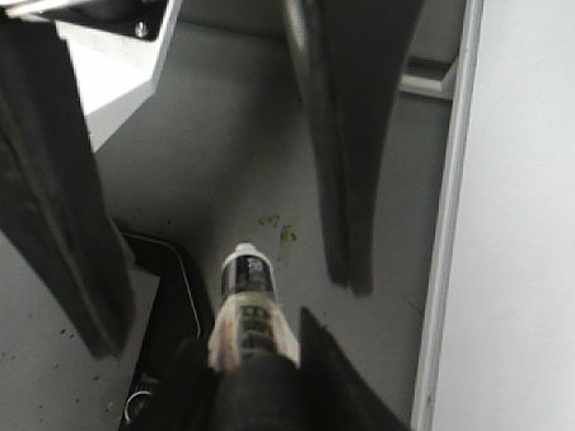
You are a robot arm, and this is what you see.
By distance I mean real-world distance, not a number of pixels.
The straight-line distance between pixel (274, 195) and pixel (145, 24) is 80.2 cm.
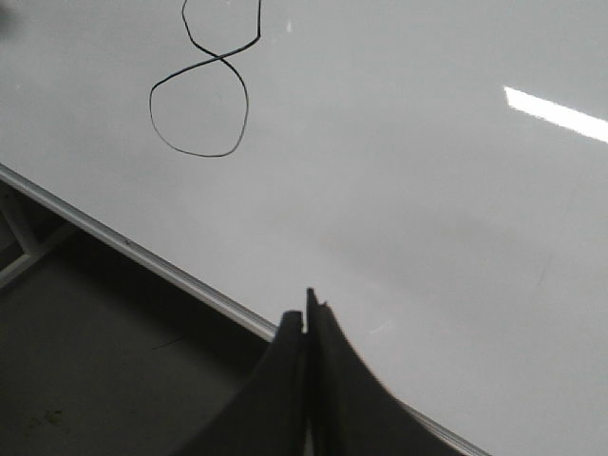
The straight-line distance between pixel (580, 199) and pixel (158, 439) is 100.4 cm.
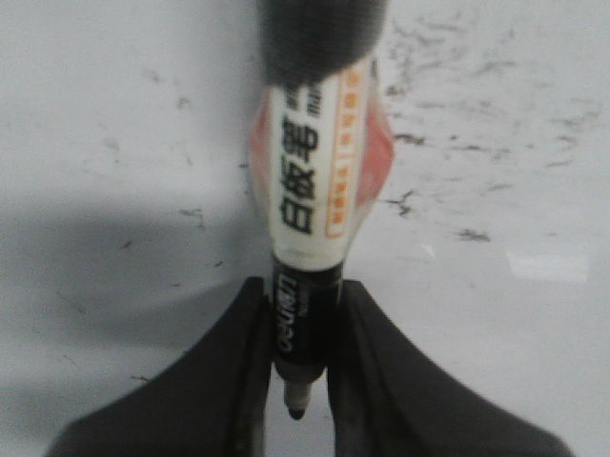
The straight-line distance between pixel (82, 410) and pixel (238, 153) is 12.0 cm.
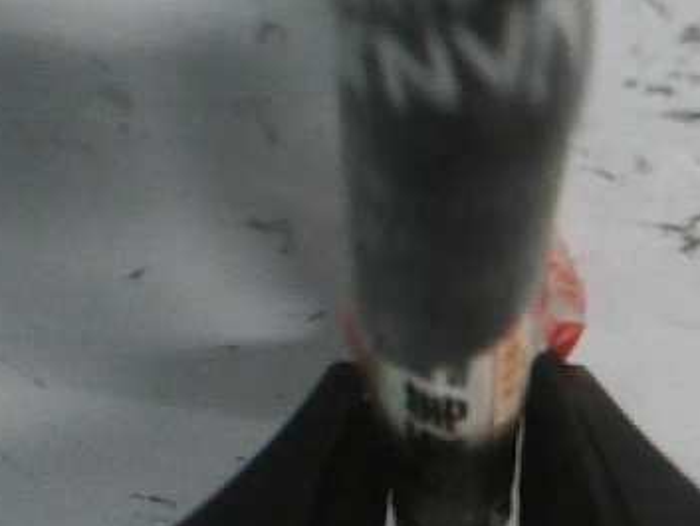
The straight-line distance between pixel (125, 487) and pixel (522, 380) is 9.2 cm.
